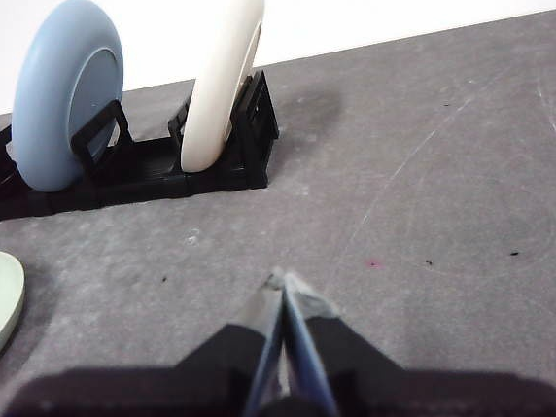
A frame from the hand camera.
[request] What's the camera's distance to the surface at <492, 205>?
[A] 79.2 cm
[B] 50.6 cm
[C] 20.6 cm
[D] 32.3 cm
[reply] D
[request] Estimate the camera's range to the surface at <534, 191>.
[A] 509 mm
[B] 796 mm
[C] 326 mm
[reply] C
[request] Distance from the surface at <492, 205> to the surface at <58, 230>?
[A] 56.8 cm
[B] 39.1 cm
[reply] B
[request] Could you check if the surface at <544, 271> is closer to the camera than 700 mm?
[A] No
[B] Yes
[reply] B
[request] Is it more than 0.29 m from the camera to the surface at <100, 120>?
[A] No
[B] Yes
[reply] B
